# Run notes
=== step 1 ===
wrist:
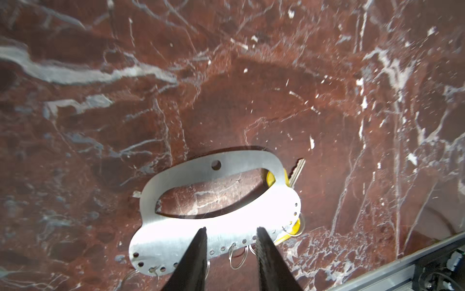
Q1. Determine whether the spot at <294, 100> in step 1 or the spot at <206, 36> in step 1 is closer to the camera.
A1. Looks like the spot at <206, 36> in step 1.

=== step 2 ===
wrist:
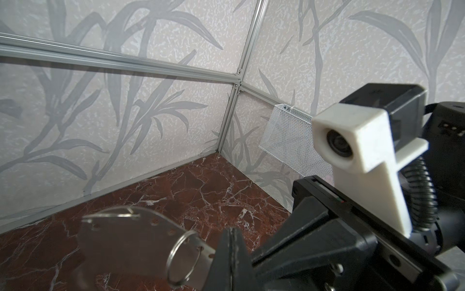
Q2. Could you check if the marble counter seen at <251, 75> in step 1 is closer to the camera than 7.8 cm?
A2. No.

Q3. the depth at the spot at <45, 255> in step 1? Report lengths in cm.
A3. The spot at <45, 255> in step 1 sits about 10.9 cm away.

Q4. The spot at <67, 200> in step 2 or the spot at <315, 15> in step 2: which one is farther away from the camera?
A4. The farther one is the spot at <315, 15> in step 2.

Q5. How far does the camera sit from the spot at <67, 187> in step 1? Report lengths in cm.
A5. Somewhere near 10.8 cm.

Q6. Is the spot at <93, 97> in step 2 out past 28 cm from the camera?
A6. Yes.

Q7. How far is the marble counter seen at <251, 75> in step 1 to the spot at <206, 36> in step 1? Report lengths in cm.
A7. Around 4.5 cm, point to point.

